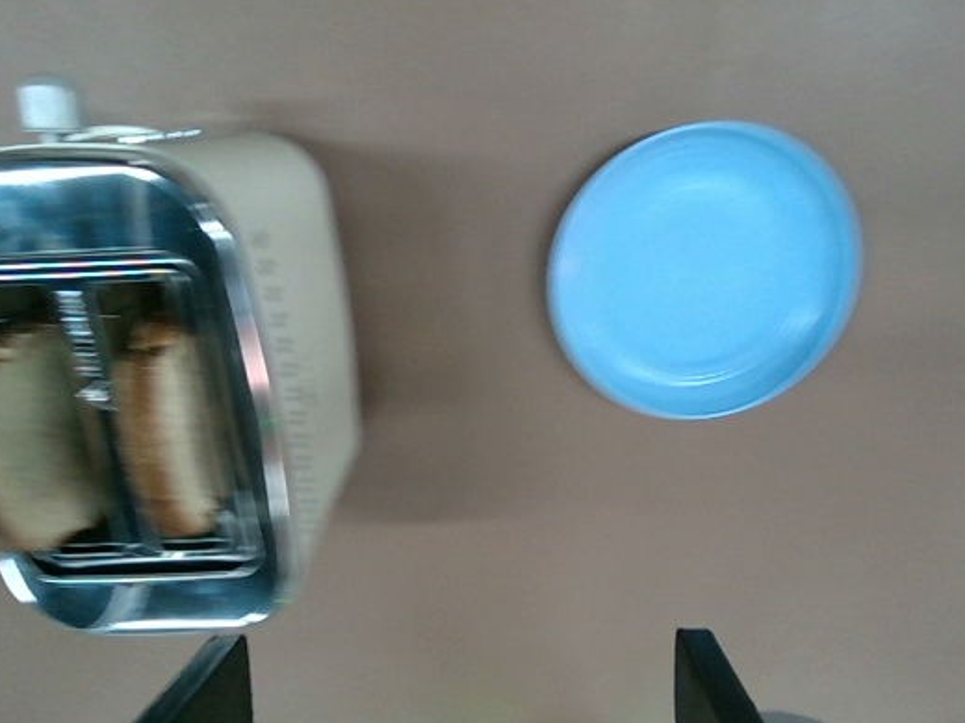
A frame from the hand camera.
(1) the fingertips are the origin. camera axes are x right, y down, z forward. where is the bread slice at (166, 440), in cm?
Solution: -14.3, -3.3, 15.2
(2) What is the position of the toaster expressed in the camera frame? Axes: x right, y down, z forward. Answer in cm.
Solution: -18.2, -5.8, 30.0
